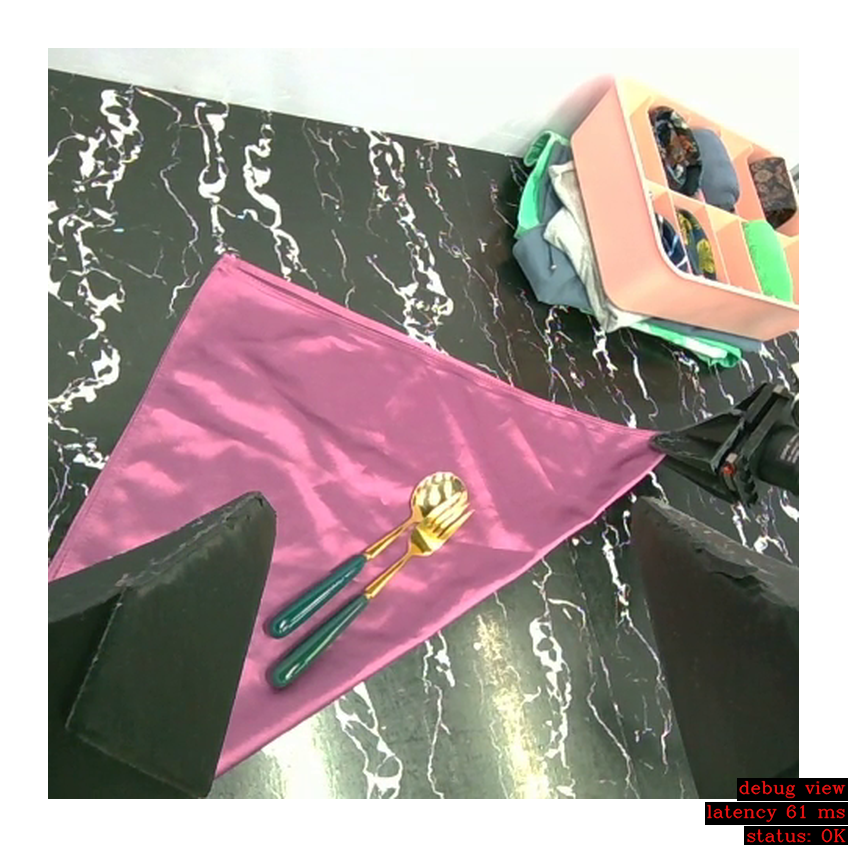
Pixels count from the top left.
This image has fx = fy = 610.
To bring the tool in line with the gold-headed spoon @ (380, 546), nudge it left.
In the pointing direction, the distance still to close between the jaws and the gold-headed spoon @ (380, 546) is 14.6 cm.
